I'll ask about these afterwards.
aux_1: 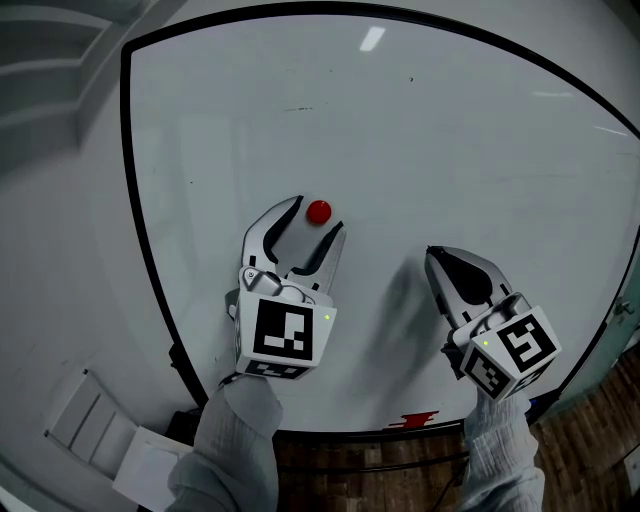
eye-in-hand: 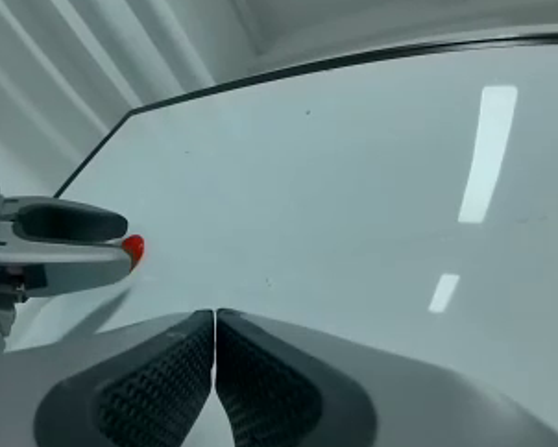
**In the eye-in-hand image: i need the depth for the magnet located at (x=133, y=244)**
Roughly 20.9 cm

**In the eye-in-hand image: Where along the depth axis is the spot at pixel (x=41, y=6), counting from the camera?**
Roughly 56.3 cm

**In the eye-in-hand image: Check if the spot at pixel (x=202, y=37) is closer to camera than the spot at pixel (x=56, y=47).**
No

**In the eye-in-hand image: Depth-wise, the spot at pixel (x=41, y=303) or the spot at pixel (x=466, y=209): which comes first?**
The spot at pixel (x=466, y=209)

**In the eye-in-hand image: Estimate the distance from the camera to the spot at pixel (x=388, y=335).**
Roughly 13.6 cm

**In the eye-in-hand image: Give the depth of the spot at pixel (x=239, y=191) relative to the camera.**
Roughly 22.9 cm

